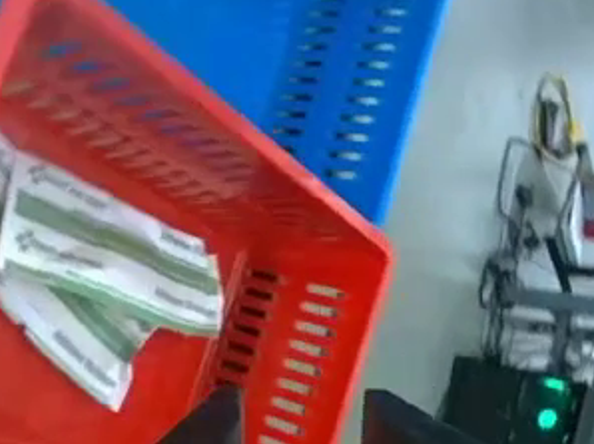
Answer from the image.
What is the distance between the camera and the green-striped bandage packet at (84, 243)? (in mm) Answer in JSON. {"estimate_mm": 188}
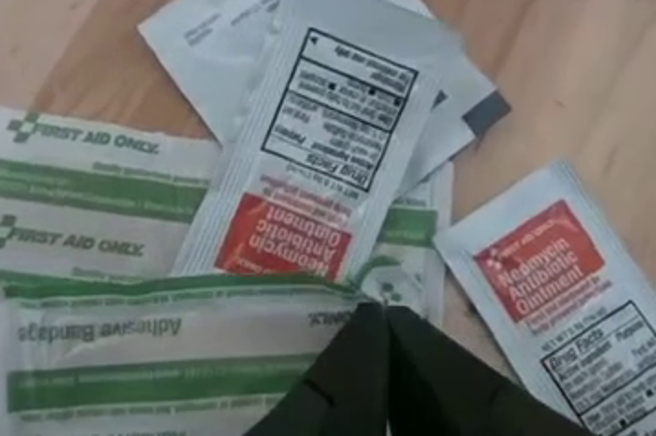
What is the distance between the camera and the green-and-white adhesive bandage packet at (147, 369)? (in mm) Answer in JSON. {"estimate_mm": 107}
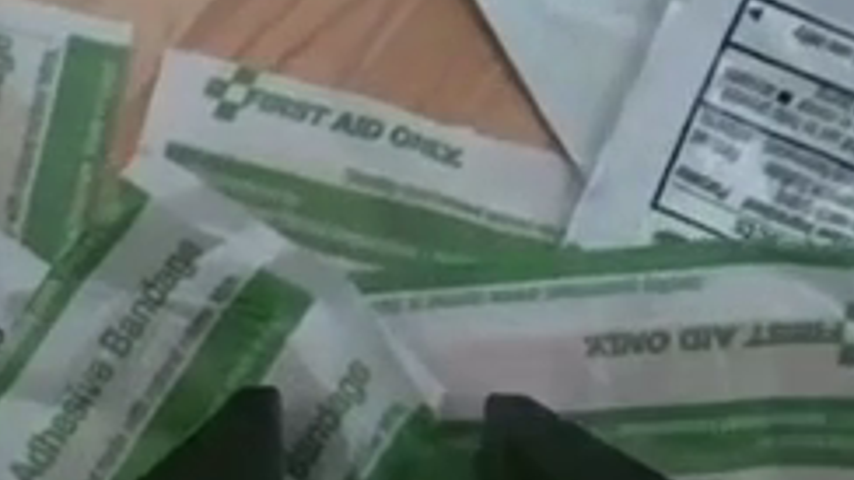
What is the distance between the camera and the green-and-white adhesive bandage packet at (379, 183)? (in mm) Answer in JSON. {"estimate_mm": 116}
